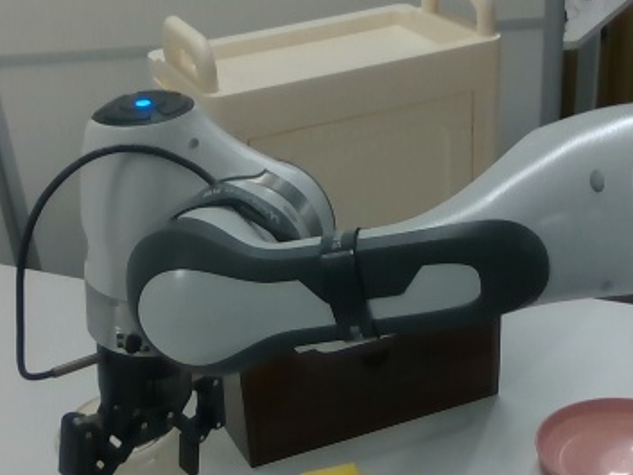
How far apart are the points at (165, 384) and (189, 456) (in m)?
0.131
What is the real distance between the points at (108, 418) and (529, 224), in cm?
38.9
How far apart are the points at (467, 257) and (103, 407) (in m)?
0.363
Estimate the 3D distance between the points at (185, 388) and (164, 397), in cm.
2.3
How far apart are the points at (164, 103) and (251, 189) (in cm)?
8.7
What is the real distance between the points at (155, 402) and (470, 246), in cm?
32.4
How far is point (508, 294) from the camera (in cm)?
61.5
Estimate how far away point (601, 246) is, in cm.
60.9
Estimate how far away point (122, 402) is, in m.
0.840
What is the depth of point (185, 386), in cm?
85.5
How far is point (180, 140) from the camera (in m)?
0.715
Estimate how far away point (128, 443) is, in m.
0.871
